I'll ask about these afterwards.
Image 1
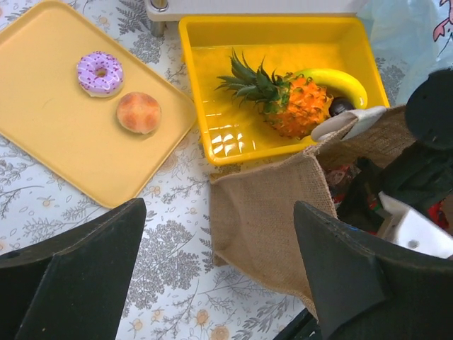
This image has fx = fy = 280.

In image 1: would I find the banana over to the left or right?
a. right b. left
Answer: a
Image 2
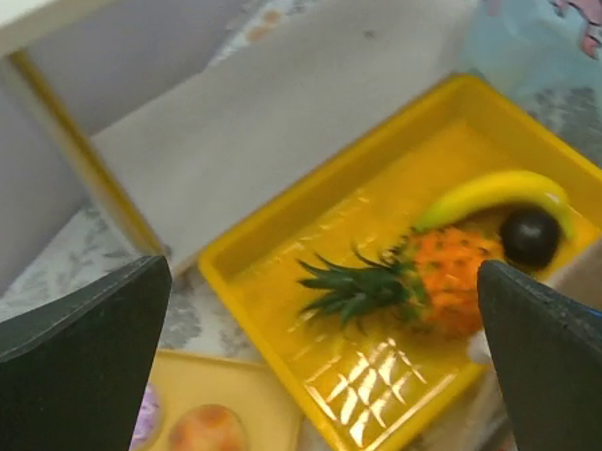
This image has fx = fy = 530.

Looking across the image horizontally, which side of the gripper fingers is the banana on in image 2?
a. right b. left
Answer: a
